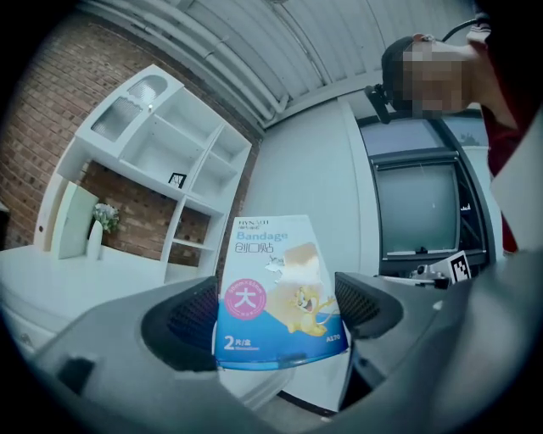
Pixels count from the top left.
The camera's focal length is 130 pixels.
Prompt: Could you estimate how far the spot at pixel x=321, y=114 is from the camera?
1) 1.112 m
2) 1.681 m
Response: 1

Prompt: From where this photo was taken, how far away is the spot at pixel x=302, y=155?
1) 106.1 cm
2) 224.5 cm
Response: 1

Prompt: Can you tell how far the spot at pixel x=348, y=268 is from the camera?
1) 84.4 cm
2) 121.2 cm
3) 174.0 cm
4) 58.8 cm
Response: 4

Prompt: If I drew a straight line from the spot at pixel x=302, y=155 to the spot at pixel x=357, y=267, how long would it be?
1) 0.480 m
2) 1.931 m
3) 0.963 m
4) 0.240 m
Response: 3

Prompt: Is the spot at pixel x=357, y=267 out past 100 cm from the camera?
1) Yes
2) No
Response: 2

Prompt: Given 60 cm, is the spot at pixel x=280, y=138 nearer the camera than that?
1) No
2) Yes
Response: 1

